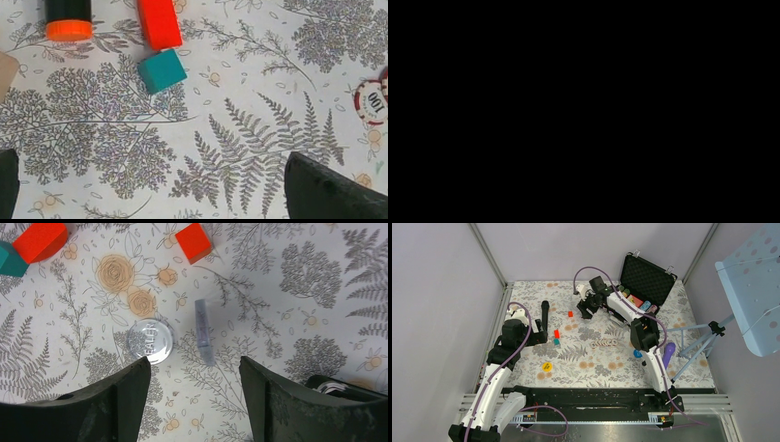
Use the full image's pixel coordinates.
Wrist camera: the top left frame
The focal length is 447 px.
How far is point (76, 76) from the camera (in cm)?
33.2
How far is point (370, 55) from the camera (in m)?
0.397
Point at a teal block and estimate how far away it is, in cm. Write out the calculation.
Position in the image: (161, 71)
Edge pixels: (143, 80), (180, 62)
Apparent span = sqrt((180 - 143)^2 + (80 - 62)^2) = 41 px
Actual span ≈ 3.0 cm
Distance = focal length * actual span / apparent span = 447 * 3.0 / 41 = 32.7 cm
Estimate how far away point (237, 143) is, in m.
0.359
